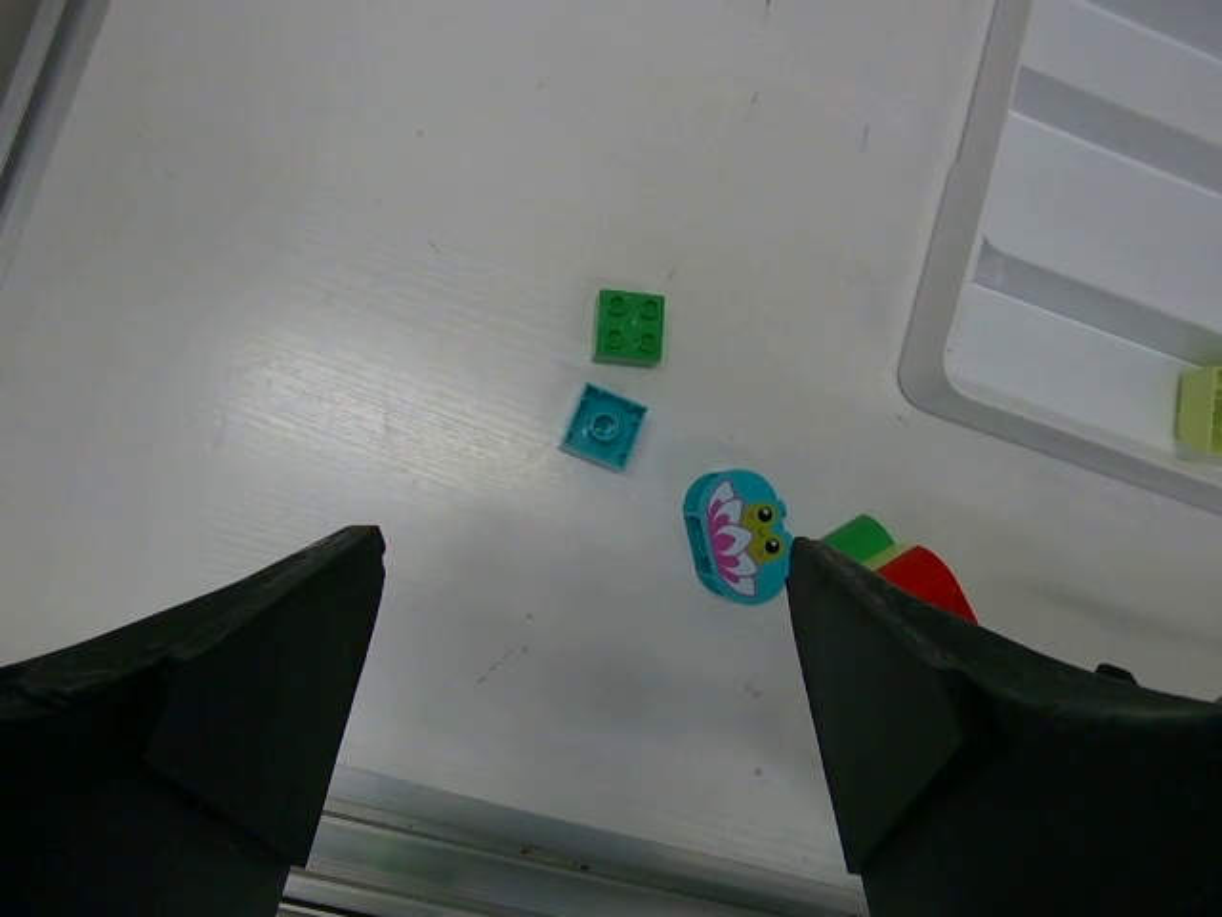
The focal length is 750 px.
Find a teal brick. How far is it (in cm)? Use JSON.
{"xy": [604, 425], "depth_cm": 35.5}
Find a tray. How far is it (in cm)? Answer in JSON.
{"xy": [948, 363], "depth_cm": 35.4}
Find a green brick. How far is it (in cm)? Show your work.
Location: (632, 327)
Edges: (625, 365), (632, 293)
Size in pixels = √((632 − 625)² + (365 − 293)²) = 72 px
True size ≈ 3.4 cm
Depth = focal length × true size ÷ size in pixels = 750 × 3.4 ÷ 72 = 35.4 cm
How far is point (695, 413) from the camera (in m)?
0.375
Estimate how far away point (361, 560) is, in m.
0.139
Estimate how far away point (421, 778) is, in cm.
34.6
